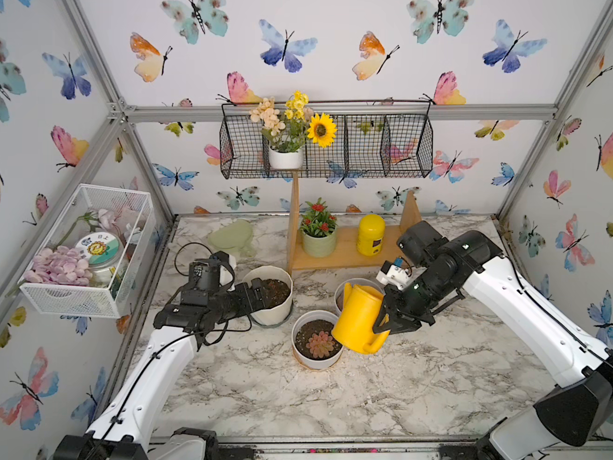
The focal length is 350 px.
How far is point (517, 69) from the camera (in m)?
0.891
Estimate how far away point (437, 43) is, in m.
0.842
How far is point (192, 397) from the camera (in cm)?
85.0
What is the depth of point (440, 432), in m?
0.801
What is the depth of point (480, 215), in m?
1.259
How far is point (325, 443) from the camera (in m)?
0.799
